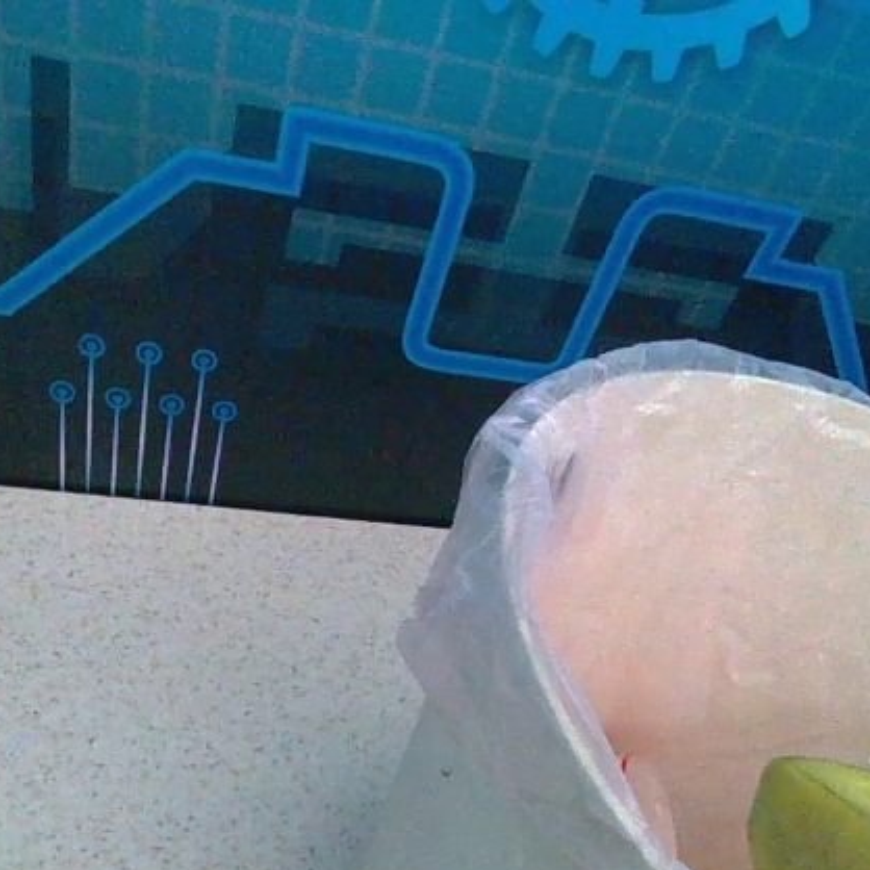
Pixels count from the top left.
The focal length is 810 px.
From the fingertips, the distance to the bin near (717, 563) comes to 311 millimeters.
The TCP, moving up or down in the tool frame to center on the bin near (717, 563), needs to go 114 millimeters down.
